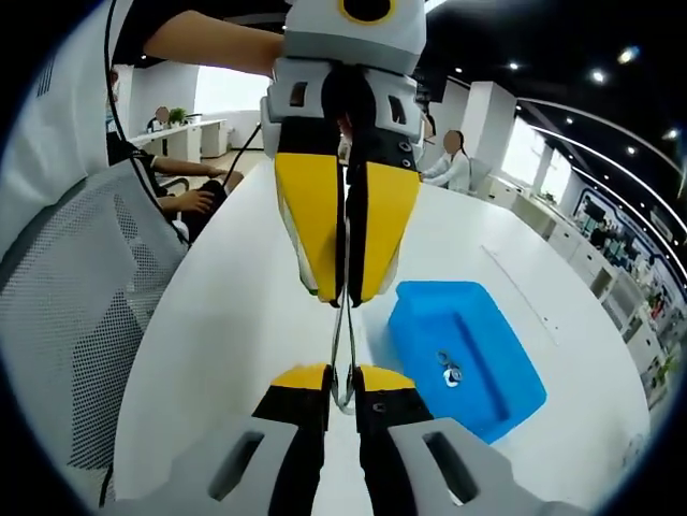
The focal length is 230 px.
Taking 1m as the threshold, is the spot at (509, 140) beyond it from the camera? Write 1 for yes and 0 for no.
1
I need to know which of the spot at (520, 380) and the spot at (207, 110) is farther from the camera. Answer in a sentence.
From the camera's viewpoint, the farther of the spot at (520, 380) and the spot at (207, 110) is the spot at (207, 110).
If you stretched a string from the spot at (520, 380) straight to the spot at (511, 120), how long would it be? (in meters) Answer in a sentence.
In the real scene, the spot at (520, 380) and the spot at (511, 120) are separated by 4.89m, point to point.
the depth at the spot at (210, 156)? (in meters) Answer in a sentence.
The picture puts the spot at (210, 156) at a depth of 3.26m.
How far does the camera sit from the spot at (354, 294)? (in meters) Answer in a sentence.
The distance between the lens and the spot at (354, 294) is 0.07m.
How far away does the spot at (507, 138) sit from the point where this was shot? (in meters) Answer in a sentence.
The spot at (507, 138) appears at a camera distance of 3.03m.
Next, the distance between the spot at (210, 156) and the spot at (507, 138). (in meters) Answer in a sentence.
The direct distance between the spot at (210, 156) and the spot at (507, 138) works out to 5.56m.
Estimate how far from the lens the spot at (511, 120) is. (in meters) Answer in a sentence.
The range from the camera to the spot at (511, 120) is 2.80m.
